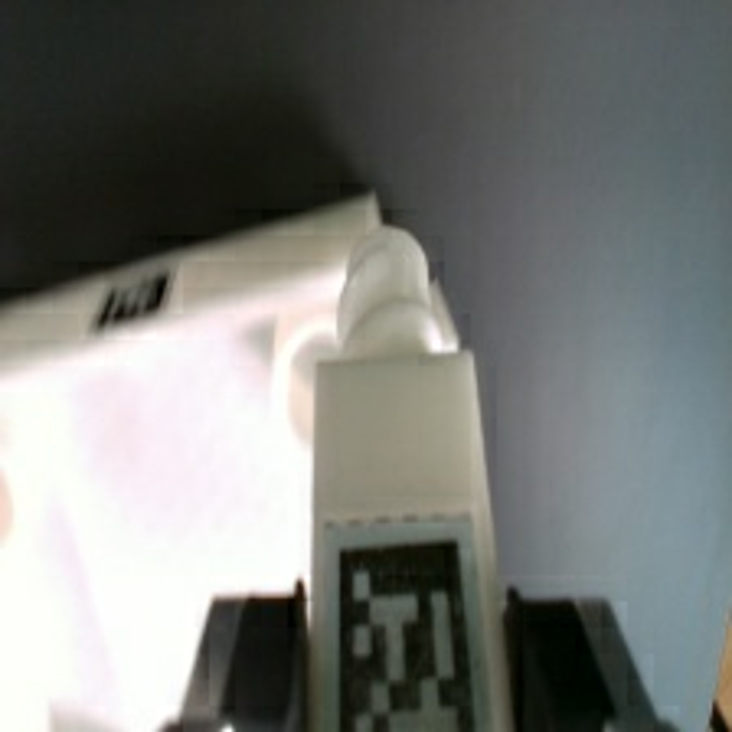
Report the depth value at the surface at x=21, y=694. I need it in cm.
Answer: 21.5 centimeters
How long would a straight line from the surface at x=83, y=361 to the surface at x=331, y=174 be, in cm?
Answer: 8.4 centimeters
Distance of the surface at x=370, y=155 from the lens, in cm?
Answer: 18.0 centimeters
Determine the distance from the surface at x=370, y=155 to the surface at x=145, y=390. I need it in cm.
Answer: 9.4 centimeters
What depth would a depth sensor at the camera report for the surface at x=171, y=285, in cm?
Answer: 16.5 centimeters
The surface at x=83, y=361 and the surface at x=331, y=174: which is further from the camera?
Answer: the surface at x=331, y=174
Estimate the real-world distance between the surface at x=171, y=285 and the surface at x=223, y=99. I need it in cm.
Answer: 3.8 centimeters
